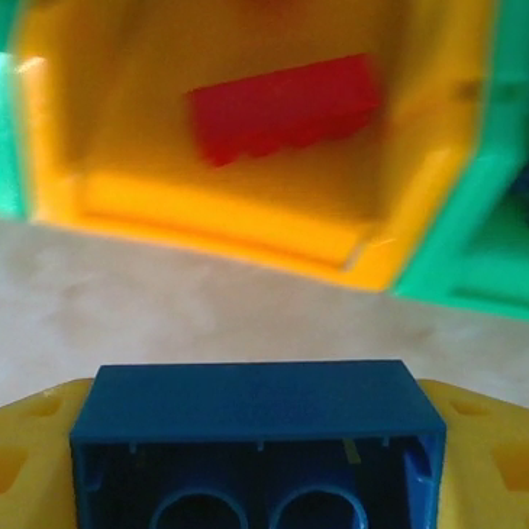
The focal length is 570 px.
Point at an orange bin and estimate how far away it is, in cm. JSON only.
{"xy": [141, 16], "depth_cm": 22.3}
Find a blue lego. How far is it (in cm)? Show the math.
Pixel: (276, 451)
Opposite edges: (71, 450), (444, 450)
Span in the image = 444 - 71 = 373 px
Actual span ≈ 4.8 cm
Distance = focal length * actual span / span in the image = 570 * 4.8 / 373 = 7.3 cm
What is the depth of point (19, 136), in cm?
16.3
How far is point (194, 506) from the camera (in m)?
0.077
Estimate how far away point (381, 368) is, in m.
0.087
